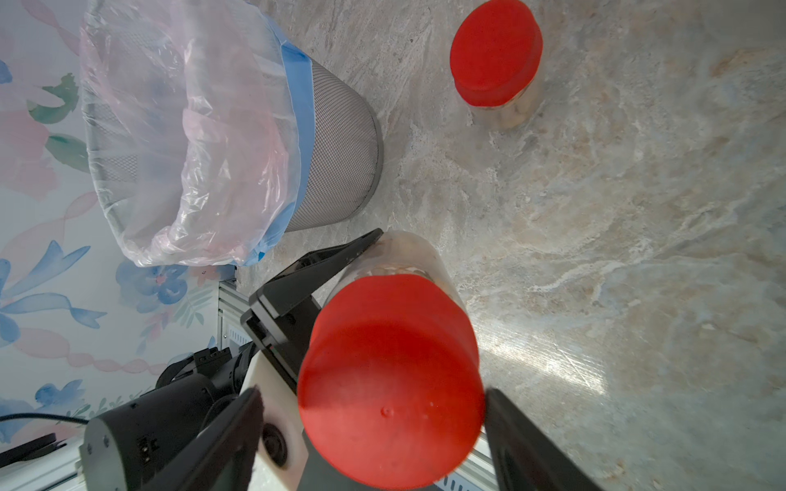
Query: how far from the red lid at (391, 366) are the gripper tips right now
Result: 0.021 m
